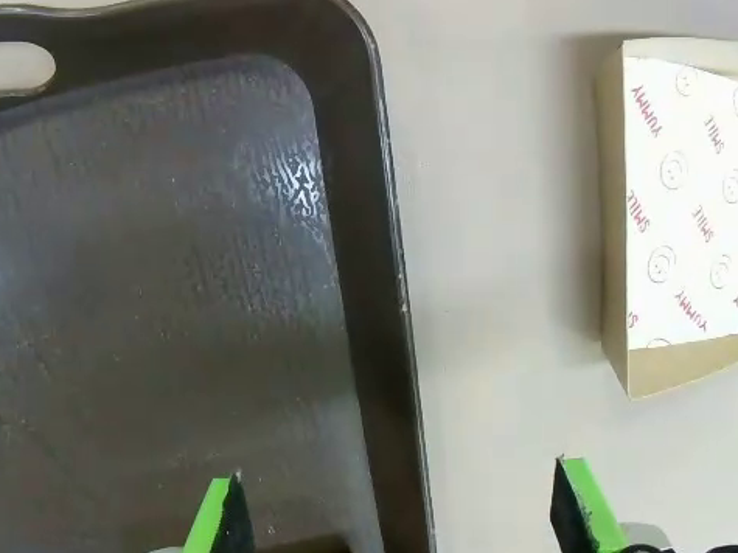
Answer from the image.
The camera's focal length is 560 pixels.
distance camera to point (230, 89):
17.7 cm.
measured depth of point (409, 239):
20.7 cm.
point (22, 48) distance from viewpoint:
15.4 cm.
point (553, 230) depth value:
21.9 cm.
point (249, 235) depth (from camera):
19.0 cm.
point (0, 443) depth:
18.5 cm.
